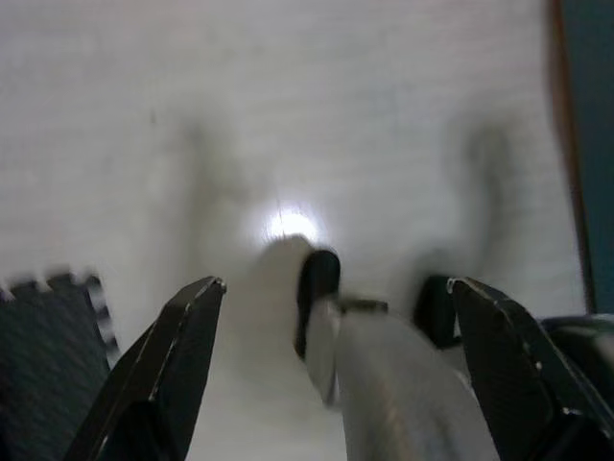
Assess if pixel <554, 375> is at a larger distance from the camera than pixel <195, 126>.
No.
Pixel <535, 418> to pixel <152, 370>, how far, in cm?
I'd say 7.1 centimetres.
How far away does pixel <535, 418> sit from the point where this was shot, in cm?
Roughly 7.2 centimetres.
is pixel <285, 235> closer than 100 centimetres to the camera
Yes.
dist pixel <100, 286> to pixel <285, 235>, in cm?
I get 28.0 centimetres.
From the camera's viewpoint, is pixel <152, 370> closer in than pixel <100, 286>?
Yes.
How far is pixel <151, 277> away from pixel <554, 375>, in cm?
I get 57.9 centimetres.
